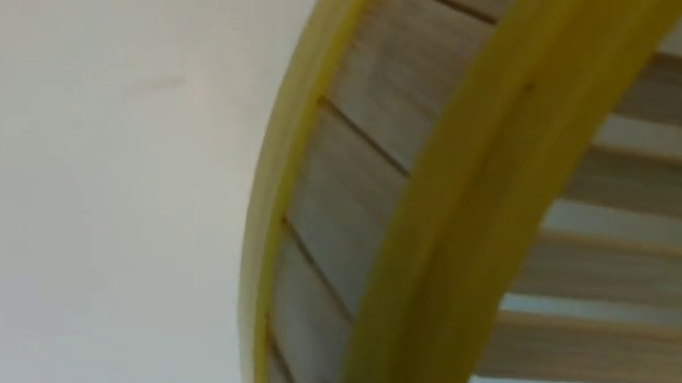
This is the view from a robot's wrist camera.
Depth to the spot at pixel x=107, y=20, please.
A: 2 centimeters B: 11 centimeters C: 25 centimeters D: 5 centimeters
=> C
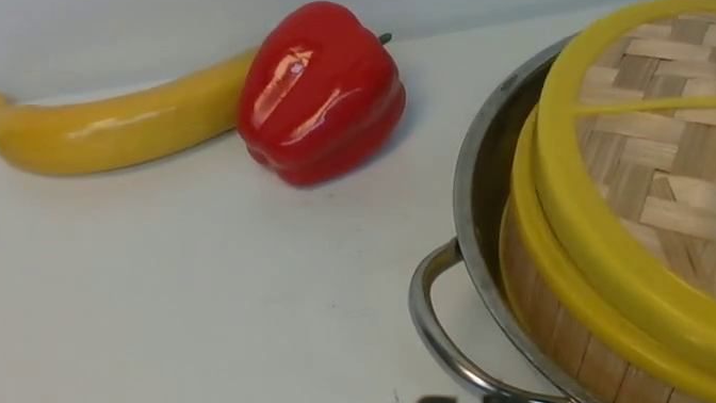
Depth to the spot at pixel x=198, y=209, please.
A: 51 centimeters B: 100 centimeters
=> A
